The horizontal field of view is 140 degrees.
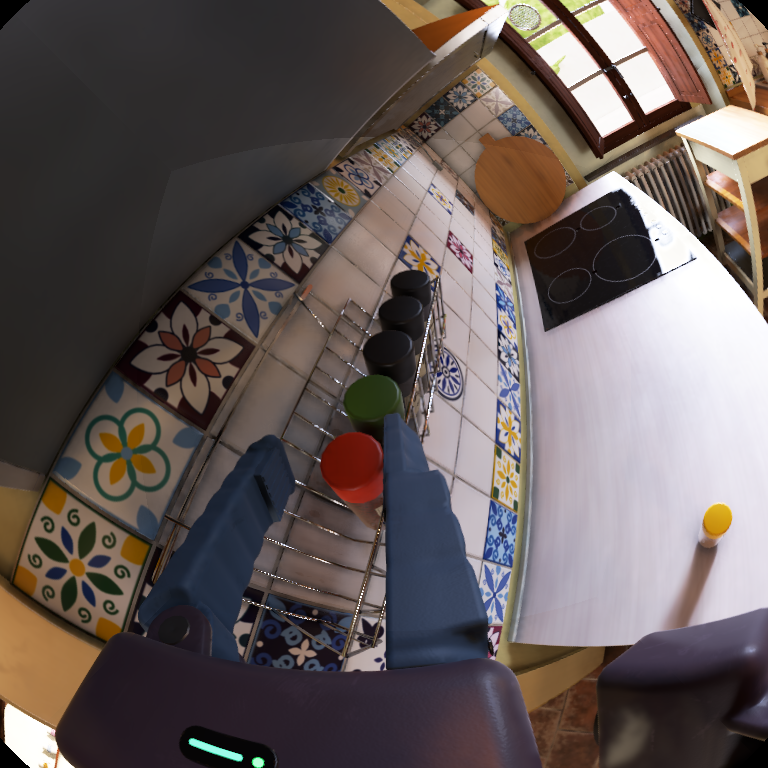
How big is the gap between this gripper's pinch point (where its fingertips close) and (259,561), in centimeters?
16.3

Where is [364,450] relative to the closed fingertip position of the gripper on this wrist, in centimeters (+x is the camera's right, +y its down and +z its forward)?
(-1.5, 0.7, 0.7)

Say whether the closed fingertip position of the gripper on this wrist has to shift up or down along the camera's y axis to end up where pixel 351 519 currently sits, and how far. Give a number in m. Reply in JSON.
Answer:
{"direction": "down", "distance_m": 0.103}

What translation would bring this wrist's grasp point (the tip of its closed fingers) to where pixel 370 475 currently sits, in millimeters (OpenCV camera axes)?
(-10, 20, -5)

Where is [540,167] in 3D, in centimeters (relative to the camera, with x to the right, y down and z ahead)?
(62.7, -86.7, 94.3)

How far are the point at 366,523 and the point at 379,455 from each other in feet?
0.320

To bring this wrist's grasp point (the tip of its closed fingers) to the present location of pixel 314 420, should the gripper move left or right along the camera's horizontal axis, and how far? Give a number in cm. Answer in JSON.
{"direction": "left", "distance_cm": 7.3}

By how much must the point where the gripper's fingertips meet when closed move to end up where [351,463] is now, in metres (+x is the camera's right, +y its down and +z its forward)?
(-0.023, 0.015, 0.003)

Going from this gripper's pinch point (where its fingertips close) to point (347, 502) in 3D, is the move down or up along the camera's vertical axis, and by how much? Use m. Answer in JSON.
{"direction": "down", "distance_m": 0.048}

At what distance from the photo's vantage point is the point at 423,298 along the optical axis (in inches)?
12.35

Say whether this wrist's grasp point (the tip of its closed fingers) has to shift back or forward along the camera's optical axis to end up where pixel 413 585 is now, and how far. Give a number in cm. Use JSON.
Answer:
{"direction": "back", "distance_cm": 12.7}

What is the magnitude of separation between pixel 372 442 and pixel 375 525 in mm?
99

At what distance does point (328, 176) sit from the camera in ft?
1.585

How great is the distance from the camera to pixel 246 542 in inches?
4.64

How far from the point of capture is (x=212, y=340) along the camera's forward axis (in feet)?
0.870

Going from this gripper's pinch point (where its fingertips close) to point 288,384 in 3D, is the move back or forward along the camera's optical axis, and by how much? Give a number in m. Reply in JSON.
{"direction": "forward", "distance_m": 0.116}

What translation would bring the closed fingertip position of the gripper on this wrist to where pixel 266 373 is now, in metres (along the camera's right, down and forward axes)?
(-0.117, -0.046, 0.103)

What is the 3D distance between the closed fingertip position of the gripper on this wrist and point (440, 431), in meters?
0.263

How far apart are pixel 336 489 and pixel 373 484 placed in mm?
23

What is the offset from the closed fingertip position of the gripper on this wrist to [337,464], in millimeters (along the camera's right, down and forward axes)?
(-32, 16, 4)
